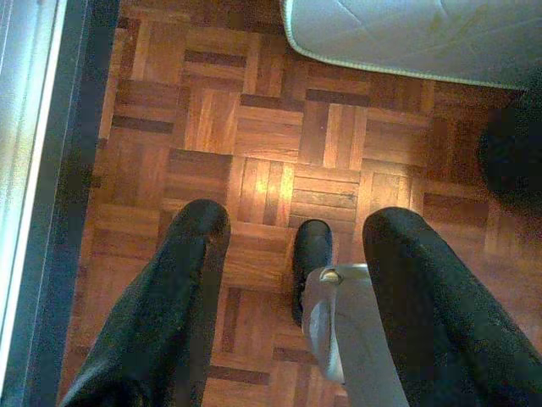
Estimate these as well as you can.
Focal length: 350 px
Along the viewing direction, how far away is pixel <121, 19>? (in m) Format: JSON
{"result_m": 0.662}
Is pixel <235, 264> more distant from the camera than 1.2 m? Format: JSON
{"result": false}
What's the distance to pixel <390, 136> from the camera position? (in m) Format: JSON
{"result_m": 0.652}
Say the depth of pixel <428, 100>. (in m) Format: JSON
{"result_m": 0.651}
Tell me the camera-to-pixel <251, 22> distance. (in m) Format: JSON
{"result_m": 0.658}
